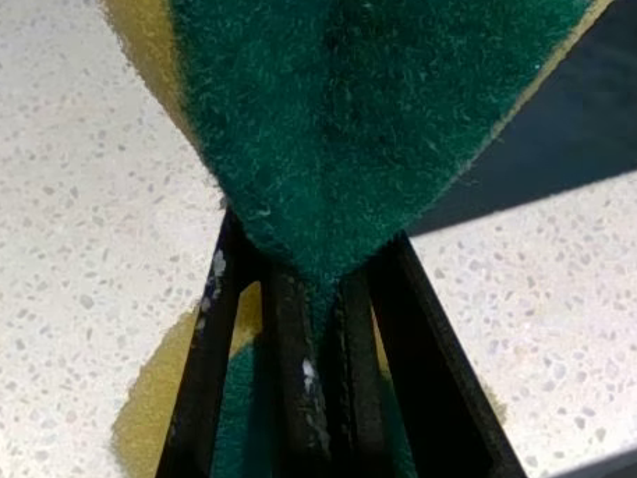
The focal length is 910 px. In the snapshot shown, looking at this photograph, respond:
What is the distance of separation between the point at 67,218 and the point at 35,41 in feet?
0.313

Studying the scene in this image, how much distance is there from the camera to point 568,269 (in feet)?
1.160

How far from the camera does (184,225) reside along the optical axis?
353 mm

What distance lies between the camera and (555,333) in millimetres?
341

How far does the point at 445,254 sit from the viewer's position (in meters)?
0.352

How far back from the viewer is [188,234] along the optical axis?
13.82 inches

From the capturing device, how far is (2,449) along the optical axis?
1.018 feet

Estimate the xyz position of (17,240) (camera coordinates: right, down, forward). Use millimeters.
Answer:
(-119, 1, 349)

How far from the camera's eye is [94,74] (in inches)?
15.29

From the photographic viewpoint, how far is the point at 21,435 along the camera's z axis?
1.029ft

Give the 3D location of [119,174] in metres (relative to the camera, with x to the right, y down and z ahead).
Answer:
(-0.082, -0.026, 0.364)

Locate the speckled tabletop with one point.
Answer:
(59, 155)

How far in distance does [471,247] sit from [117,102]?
0.158 metres

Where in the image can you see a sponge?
(338,43)
